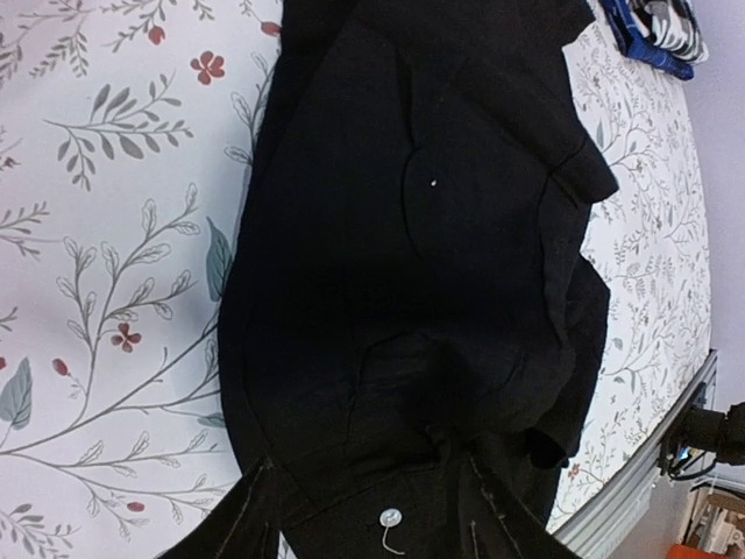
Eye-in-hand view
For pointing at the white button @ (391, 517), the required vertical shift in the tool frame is down.
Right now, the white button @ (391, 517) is 119 millimeters from the gripper tips.
